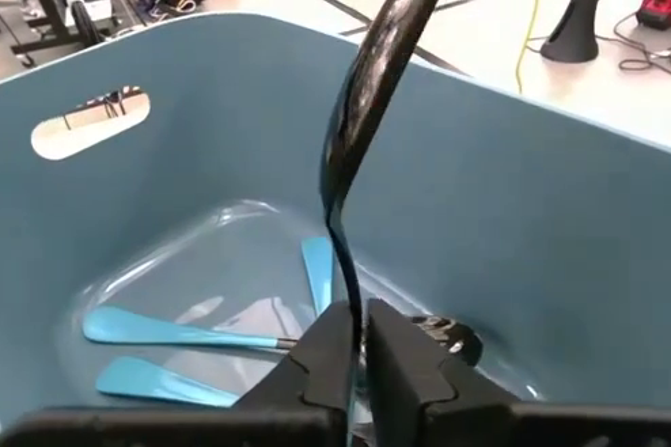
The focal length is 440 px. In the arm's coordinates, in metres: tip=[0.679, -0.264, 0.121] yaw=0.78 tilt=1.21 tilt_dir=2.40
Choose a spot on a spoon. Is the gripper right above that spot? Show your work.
Spoon: at (395, 30)
Where the gripper would land: (351, 318)
Offset right in the picture: about 0.012 m
Offset up in the picture: about 0.008 m
Picture right, in the arm's axes = (cos(yaw), sin(yaw)) = (cos(0.78), sin(0.78)) = (0.711, 0.703)
Picture up, in the arm's axes = (-sin(yaw), cos(yaw)) = (-0.703, 0.711)
Move = offset right * picture right + offset up * picture up = 0.012 * (0.711, 0.703) + 0.008 * (-0.703, 0.711) = (0.003, 0.014) m
New position = tip + move = (0.679, -0.264) + (0.003, 0.014) = (0.682, -0.250) m
Distance to move = sqrt(0.003^2 + 0.014^2) = 0.014 m
Lined up (within 0.02 m)? 0.014 < 0.02, so yes
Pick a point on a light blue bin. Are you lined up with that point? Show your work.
Light blue bin: at (546, 230)
Where the gripper would land: (351, 318)
Offset right in the picture: about 0.075 m
Offset up in the picture: about 0.054 m
Picture right, in the arm's axes = (cos(yaw), sin(yaw)) = (cos(0.78), sin(0.78)) = (0.711, 0.703)
Picture up, in the arm's axes = (-sin(yaw), cos(yaw)) = (-0.703, 0.711)
Move = offset right * picture right + offset up * picture up = 0.075 * (0.711, 0.703) + 0.054 * (-0.703, 0.711) = (0.015, 0.091) m
New position = tip + move = (0.679, -0.264) + (0.015, 0.091) = (0.694, -0.173) m
Distance to move = sqrt(0.015^2 + 0.091^2) = 0.092 m
Lined up (within 0.02 m)? 0.092 >= 0.02, so no
